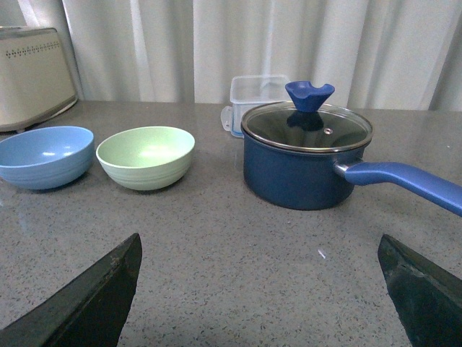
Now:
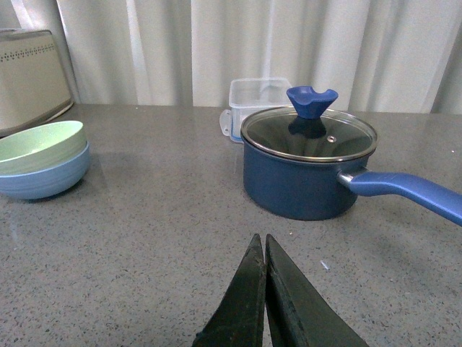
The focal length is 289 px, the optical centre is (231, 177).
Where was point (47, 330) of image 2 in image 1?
hidden
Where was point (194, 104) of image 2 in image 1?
[196, 101]
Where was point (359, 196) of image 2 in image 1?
[355, 187]
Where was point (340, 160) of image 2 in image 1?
[336, 150]
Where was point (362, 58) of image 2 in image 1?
[360, 56]
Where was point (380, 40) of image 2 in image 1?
[379, 38]
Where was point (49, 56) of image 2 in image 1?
[54, 53]
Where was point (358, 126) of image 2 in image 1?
[354, 120]
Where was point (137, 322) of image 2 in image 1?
[142, 301]
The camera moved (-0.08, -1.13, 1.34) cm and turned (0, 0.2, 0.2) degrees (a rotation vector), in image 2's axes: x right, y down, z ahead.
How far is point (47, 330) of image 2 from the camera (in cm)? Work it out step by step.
Match in image 1: hidden, so can't triangulate
Depth ≈ 23.2 cm
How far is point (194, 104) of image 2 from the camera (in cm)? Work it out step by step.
Match in image 1: (196, 101)
Lens distortion: small
Corrected for the turn = (196, 101) rotated by (0, -0.2, -0.2) degrees = (195, 101)
Disparity in y = 101 - 104 = -3 px, too small to triangulate
Depth ≈ 73.8 cm
